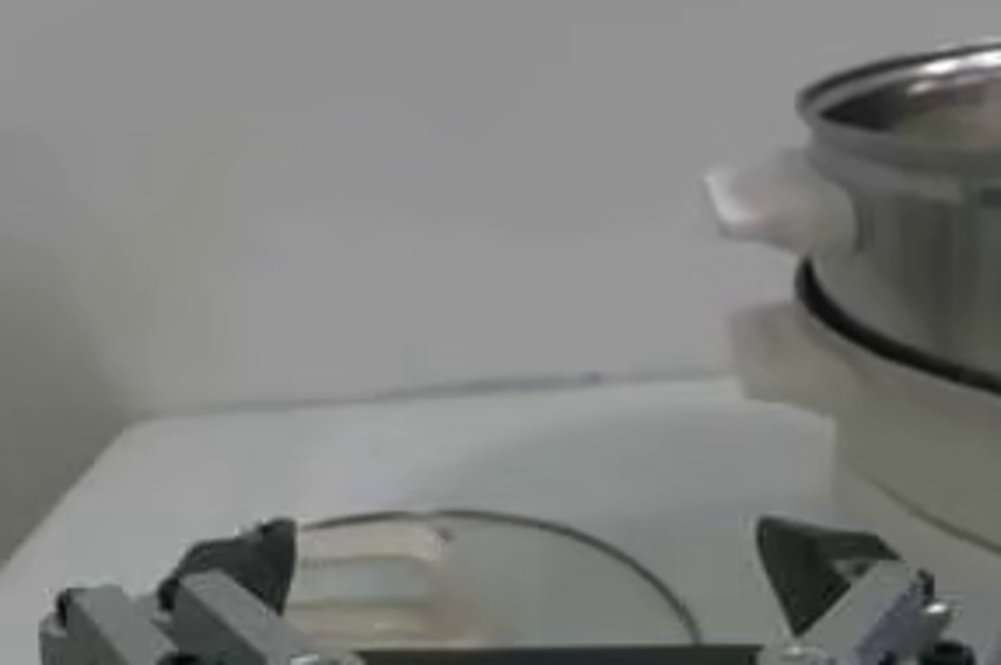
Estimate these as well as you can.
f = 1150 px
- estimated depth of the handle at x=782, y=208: 389 mm
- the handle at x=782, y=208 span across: 50 mm
